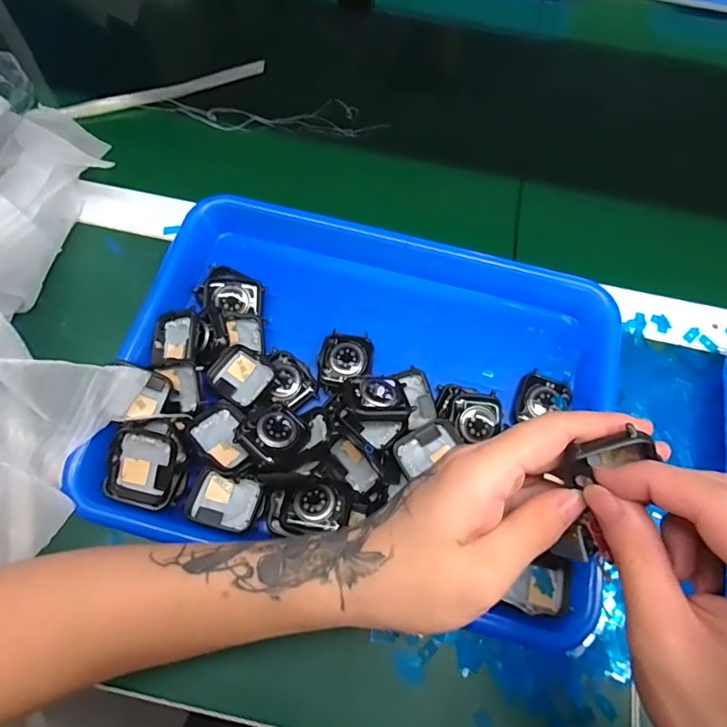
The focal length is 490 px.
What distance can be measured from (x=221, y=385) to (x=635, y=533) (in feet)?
0.85

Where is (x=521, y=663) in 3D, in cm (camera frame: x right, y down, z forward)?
(9.6, 18.3, 29.6)

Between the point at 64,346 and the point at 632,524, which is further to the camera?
the point at 64,346

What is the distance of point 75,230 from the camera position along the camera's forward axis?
15.42 inches

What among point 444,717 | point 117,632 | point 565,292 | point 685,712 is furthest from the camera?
point 565,292

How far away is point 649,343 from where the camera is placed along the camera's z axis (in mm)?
378

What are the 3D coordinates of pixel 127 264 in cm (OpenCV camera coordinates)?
(-19.4, -8.1, 39.9)

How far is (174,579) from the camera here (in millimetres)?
221

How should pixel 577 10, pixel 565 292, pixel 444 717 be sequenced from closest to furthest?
pixel 444 717
pixel 565 292
pixel 577 10

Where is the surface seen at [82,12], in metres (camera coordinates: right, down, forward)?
(-0.455, -0.567, 0.785)

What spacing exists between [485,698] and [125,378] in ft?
0.96

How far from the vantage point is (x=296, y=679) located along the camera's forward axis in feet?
0.93

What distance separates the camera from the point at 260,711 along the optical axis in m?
0.28

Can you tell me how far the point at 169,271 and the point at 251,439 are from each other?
0.483 feet

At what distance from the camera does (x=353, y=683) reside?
28.8 centimetres

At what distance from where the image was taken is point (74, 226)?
15.47 inches

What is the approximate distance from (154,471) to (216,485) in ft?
0.13

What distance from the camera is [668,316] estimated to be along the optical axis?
1.268ft

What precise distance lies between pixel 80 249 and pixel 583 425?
14.99 inches

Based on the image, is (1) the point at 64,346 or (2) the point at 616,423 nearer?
(2) the point at 616,423

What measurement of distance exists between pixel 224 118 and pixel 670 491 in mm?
457

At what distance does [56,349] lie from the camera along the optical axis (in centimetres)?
38.2

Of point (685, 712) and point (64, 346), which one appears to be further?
point (64, 346)
